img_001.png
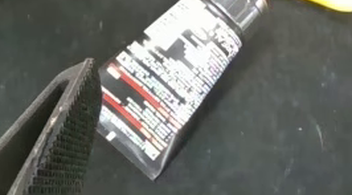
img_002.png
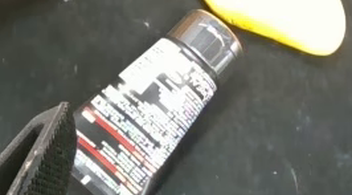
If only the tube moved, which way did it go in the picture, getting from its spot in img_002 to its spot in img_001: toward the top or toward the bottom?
toward the top
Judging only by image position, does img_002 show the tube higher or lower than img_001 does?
lower
